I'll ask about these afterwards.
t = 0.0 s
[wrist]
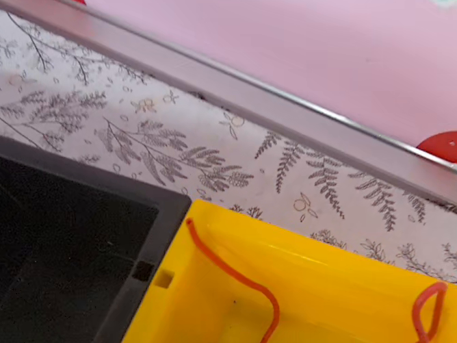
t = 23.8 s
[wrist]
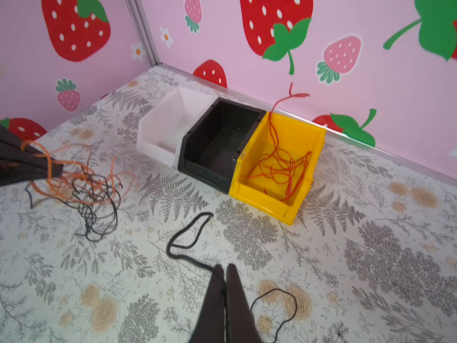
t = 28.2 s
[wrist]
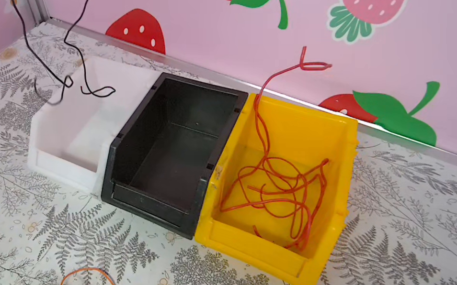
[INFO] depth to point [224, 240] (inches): 13
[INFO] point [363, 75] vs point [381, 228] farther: point [363, 75]
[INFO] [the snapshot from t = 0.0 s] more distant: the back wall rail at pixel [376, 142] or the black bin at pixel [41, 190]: back wall rail
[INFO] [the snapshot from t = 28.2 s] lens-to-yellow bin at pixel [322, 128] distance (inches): 17
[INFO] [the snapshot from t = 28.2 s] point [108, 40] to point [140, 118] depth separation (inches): 10
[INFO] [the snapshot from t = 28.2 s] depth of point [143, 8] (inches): 24
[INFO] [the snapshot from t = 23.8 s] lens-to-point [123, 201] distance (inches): 16
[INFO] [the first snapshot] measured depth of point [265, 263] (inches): 7
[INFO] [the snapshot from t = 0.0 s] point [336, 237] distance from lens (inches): 10
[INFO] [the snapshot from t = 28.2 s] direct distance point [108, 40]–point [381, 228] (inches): 22
